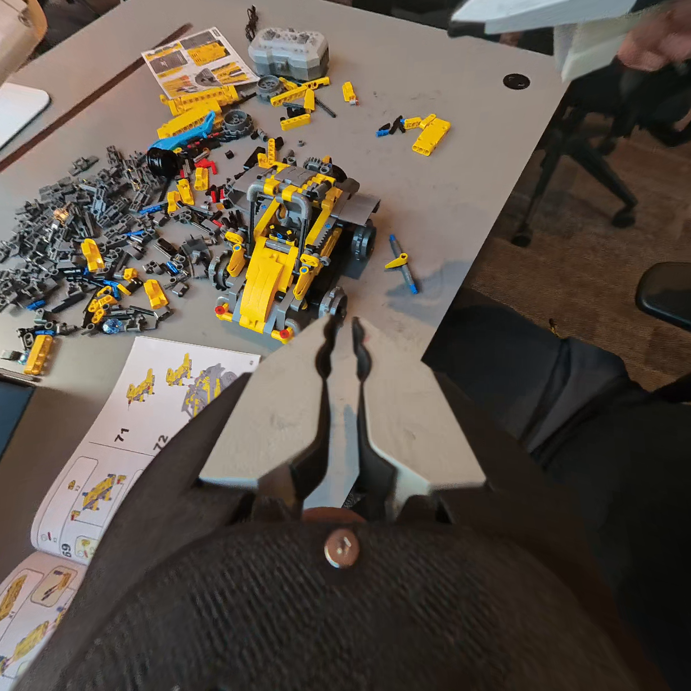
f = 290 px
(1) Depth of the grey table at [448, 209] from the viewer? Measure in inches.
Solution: Roughly 12.7 inches
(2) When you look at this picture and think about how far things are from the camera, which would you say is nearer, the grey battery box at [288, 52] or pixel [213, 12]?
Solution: The grey battery box at [288, 52]
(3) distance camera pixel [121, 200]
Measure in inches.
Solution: Roughly 13.4 inches
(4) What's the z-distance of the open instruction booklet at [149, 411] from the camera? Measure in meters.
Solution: Roughly 0.255 meters
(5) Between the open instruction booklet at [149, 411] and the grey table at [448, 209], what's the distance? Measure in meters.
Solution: Roughly 0.361 meters
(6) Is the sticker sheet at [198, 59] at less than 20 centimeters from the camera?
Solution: Nope
